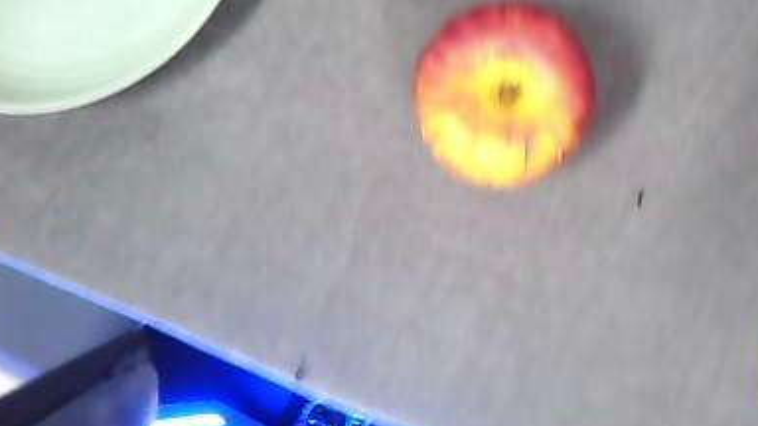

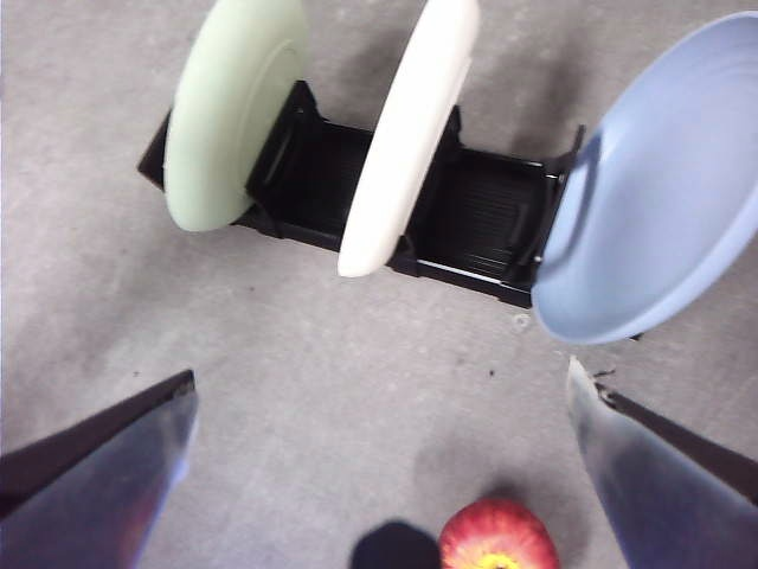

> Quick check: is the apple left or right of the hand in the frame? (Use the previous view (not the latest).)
Right
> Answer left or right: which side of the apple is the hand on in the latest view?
Left
